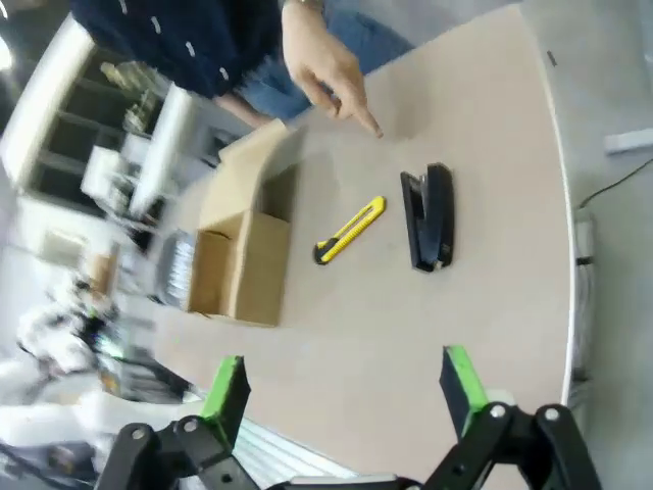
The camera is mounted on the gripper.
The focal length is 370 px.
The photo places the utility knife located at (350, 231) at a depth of 20.0 inches.
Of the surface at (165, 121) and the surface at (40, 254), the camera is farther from the surface at (40, 254).
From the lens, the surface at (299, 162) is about 26.7 inches away.
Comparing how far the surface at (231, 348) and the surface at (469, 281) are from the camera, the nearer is the surface at (469, 281).
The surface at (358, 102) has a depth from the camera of 15.8 inches.
